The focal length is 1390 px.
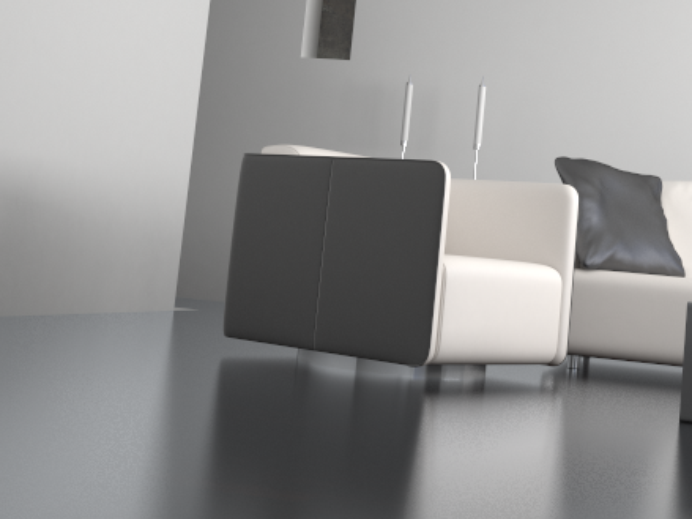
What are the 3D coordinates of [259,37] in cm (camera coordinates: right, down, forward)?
(-53, -134, 835)

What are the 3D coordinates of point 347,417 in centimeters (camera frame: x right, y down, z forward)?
(1, 35, 318)

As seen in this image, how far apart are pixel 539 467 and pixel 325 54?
6.11 m

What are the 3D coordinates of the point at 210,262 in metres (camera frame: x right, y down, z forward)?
(-0.80, 0.01, 8.41)

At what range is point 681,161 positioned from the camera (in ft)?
24.9

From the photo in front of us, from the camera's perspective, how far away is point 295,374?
13.5 ft

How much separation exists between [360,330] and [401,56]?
4.04 m

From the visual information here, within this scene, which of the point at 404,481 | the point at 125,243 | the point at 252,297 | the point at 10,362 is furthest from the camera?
the point at 125,243

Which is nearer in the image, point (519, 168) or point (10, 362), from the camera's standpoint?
point (10, 362)

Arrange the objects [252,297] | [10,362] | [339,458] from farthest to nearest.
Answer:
[252,297]
[10,362]
[339,458]

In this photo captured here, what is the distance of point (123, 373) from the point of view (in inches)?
147

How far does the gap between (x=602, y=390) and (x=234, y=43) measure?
452 cm

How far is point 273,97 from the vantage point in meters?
8.32

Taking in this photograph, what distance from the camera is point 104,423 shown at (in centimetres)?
275

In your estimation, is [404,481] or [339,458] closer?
[404,481]

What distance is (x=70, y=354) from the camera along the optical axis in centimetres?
413

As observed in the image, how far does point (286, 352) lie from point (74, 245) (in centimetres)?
142

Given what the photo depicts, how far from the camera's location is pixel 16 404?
291 centimetres

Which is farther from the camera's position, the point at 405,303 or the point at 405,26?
the point at 405,26

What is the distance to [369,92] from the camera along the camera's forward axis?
26.7ft

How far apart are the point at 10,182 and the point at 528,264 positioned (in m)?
2.07

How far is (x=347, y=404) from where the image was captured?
3.44m

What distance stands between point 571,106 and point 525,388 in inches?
148
